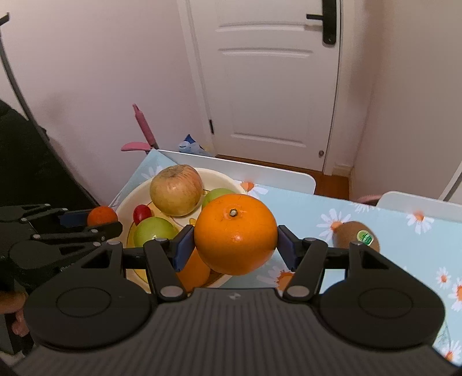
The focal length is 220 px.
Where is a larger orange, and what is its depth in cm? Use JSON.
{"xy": [234, 230], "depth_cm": 11.6}
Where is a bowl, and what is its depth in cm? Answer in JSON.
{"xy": [212, 179], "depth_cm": 31.7}
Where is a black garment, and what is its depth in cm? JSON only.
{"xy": [52, 187], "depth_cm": 41.8}
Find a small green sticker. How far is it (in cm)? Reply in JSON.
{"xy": [363, 235], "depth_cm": 21.1}
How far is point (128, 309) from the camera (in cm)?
4.5
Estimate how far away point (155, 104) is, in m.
0.965
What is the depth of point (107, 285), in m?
0.053
